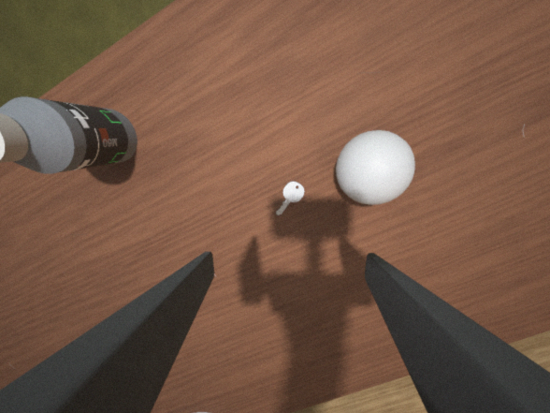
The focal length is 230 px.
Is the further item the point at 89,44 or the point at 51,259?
the point at 89,44

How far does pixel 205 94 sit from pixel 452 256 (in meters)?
0.331

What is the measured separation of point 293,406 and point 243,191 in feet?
1.172

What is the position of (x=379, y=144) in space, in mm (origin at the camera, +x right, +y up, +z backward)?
(83, 49, -179)

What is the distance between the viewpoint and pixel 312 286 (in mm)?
289

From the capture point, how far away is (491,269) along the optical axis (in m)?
0.270

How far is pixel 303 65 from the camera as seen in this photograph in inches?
8.48

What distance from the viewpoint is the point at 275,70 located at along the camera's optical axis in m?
0.218

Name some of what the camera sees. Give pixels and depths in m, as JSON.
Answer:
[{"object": "bottle", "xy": [55, 136], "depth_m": 0.164}, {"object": "ball", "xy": [375, 167], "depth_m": 0.177}, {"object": "key", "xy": [291, 195], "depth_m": 0.250}]

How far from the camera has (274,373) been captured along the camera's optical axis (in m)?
0.338

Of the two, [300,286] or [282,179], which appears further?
[300,286]

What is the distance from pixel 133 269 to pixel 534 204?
0.475 metres

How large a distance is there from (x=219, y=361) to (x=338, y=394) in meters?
0.190

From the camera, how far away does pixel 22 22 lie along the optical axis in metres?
0.872

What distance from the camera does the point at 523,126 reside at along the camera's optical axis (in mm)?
221

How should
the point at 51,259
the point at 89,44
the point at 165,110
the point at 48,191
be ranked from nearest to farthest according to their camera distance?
the point at 165,110 < the point at 48,191 < the point at 51,259 < the point at 89,44

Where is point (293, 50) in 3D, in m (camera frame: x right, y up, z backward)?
(0.017, 0.144, -0.212)

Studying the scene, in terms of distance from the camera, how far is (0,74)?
929mm
